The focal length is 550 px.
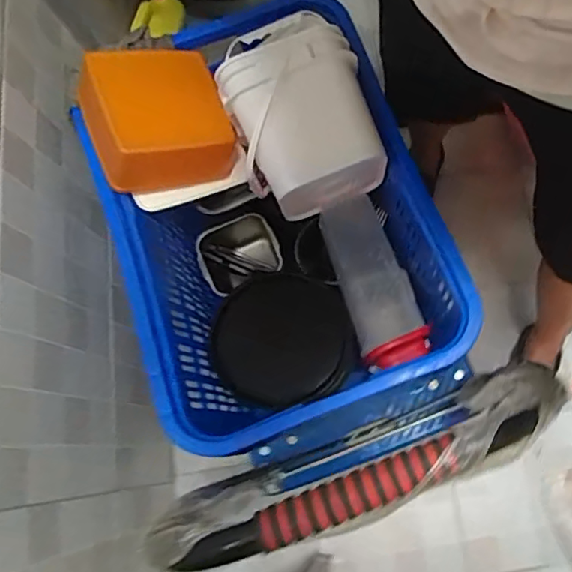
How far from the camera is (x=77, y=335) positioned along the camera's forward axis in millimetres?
989

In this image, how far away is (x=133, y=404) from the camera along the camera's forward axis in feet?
3.646

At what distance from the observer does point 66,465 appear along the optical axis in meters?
0.872

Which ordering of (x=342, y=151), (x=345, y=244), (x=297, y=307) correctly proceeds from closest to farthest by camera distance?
(x=342, y=151) < (x=345, y=244) < (x=297, y=307)

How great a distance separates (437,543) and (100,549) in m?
0.627

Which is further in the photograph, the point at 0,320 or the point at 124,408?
the point at 124,408

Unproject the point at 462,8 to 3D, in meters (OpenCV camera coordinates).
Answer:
(0.133, -0.206, 0.394)

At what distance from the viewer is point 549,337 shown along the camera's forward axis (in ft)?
3.129

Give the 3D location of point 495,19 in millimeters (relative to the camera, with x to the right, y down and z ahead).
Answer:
(152, -192, 378)

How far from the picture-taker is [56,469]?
847 mm

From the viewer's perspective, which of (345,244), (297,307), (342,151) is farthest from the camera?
(297,307)

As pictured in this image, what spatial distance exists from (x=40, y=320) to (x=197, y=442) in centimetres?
31.2

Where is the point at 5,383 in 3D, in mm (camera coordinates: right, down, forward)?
(-344, 126, 785)

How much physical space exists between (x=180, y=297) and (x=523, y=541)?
80.8 centimetres

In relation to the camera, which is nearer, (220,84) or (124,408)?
(220,84)

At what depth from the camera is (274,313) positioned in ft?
3.371

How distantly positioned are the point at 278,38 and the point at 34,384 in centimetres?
59.6

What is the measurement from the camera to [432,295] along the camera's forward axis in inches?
34.19

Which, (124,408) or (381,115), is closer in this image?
(381,115)

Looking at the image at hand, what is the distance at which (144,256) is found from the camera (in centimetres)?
87.7

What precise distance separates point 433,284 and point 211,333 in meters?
0.389

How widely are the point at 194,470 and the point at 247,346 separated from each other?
15.71 inches

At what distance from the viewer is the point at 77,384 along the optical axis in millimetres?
961
